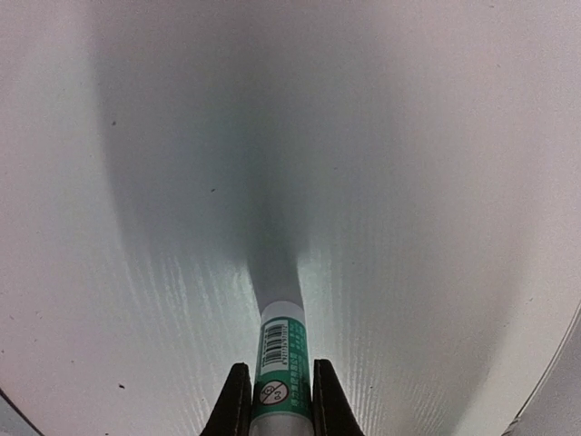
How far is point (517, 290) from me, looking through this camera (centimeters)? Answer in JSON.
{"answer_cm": 14.8}
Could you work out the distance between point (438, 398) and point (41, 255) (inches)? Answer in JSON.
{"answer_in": 10.2}
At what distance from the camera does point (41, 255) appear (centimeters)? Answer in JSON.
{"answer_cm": 11.5}
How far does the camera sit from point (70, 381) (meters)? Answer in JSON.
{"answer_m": 0.147}
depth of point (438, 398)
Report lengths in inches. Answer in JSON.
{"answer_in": 7.1}
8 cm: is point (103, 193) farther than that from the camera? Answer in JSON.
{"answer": true}
